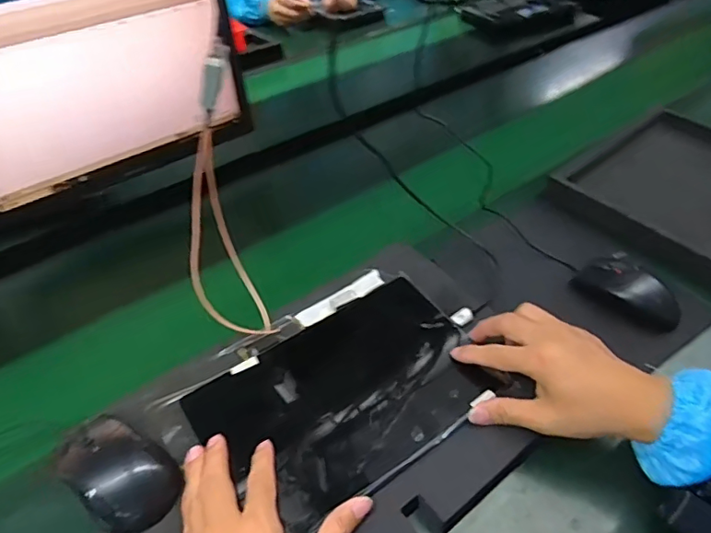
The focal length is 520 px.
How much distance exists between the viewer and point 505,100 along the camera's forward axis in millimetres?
1599

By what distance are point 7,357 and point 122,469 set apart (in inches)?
20.30

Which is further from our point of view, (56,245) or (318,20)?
(318,20)

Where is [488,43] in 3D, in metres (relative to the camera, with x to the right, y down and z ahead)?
(0.324, -0.539, 1.235)

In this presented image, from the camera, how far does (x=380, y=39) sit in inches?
49.56

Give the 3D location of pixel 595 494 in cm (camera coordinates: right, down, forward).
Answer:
(20.6, 19.5, 44.1)

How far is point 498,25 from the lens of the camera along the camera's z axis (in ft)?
3.97

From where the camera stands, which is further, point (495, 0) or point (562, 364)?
point (495, 0)

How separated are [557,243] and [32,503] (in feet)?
2.10

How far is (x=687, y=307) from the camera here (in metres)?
0.55

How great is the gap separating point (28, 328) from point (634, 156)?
951 millimetres

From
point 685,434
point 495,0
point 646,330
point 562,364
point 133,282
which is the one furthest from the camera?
point 495,0

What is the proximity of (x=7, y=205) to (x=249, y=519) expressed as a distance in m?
0.51

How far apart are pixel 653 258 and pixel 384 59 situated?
89.2 cm

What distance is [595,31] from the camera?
1254 millimetres

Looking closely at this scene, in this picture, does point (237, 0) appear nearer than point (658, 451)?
No

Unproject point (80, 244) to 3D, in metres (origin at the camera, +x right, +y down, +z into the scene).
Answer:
(-0.411, -0.034, 0.818)

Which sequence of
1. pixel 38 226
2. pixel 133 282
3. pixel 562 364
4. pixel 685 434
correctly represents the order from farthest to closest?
1. pixel 133 282
2. pixel 38 226
3. pixel 562 364
4. pixel 685 434

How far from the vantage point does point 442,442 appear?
1.438ft

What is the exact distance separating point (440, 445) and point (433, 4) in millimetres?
1170

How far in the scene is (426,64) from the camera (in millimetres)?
1271

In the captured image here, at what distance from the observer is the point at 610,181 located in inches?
32.41

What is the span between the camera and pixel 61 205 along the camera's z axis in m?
0.77
